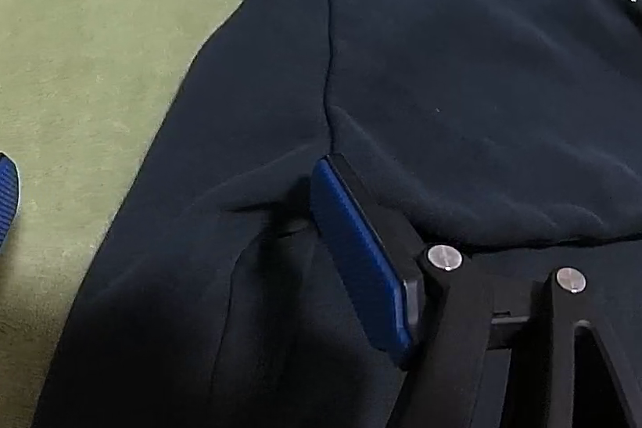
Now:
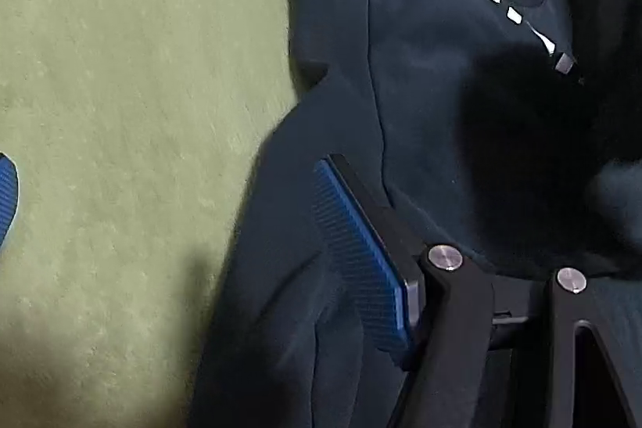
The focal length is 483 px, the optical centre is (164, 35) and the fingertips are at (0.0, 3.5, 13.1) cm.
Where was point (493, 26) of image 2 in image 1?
out of view
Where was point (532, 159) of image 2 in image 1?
[546, 88]
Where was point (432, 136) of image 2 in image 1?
[401, 53]
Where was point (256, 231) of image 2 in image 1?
[169, 158]
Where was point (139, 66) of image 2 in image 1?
out of view
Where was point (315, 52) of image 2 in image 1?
out of view
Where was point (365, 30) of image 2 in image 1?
out of view
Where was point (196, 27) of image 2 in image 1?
out of view
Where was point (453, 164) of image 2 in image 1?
[432, 90]
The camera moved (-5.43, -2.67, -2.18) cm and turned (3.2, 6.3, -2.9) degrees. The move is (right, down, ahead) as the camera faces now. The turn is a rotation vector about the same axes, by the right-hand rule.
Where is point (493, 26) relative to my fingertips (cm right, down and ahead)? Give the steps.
Match in image 1: out of view, so can't triangulate
Depth by eye ≈ 26.7 cm
Right of the camera ≈ 21.8 cm
Down from the camera ≈ -0.6 cm
From the fingertips = (right, down, depth) − fingertips = (21.8, -0.6, 26.7) − (0.0, 3.5, 13.1) = (21.8, -4.1, 13.6) cm
Between the fingers? no
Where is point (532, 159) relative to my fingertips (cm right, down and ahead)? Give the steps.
Match in image 1: (546, 88)
Lens distortion: too large to triangulate
Depth by eye ≈ 21.7 cm
Right of the camera ≈ 21.8 cm
Down from the camera ≈ 7.3 cm
From the fingertips = (right, down, depth) − fingertips = (21.8, 7.3, 21.7) − (0.0, 3.5, 13.1) = (21.8, 3.8, 8.6) cm
Between the fingers? no
